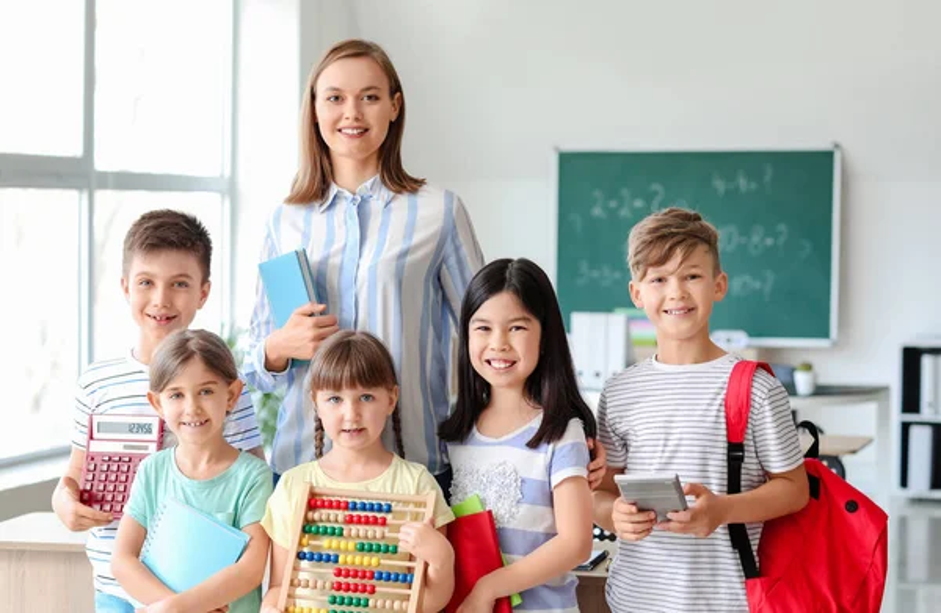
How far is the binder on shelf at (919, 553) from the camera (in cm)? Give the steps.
Endpoints: (919, 515), (919, 583)
True span ≈ 33.6 cm
Span in pixels = 583 - 515 = 68 px
Focal length ≈ 1200 px
Distance = focal length * true span / span in pixels = 1200 * 33.6 / 68 = 592.9 cm
